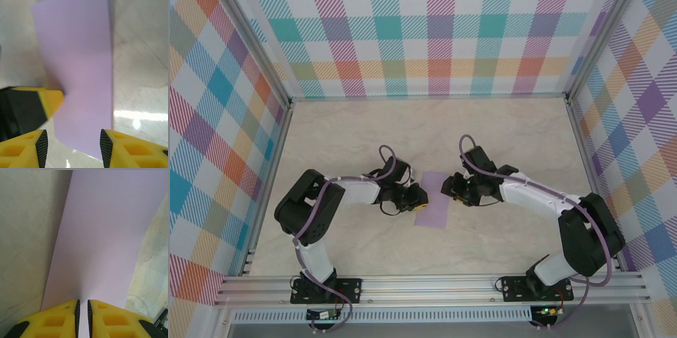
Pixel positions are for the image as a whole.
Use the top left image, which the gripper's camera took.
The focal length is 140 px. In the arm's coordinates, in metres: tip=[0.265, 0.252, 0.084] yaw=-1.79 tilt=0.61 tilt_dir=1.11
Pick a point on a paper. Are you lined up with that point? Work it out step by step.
Paper: pixel (80, 70)
Going straight down, the gripper lands at: (112, 96)
Offset right in the image ≈ -0.042 m
Offset up in the image ≈ 0.026 m
Image right, in the arm's axes = (cos(yaw), sin(yaw)) = (cos(-1.79), sin(-1.79)) = (-0.217, -0.976)
Image up, in the arm's axes = (-sin(yaw), cos(yaw)) = (0.976, -0.217)
Move = offset right * image right + offset up * image up = -0.042 * (-0.217, -0.976) + 0.026 * (0.976, -0.217) = (0.034, 0.035) m
New position = tip + move = (0.265, 0.252) + (0.034, 0.035) = (0.299, 0.287) m
Distance to move = sqrt(0.034^2 + 0.035^2) = 0.049 m
Lined up (within 0.02 m)? 0.049 >= 0.02, so no
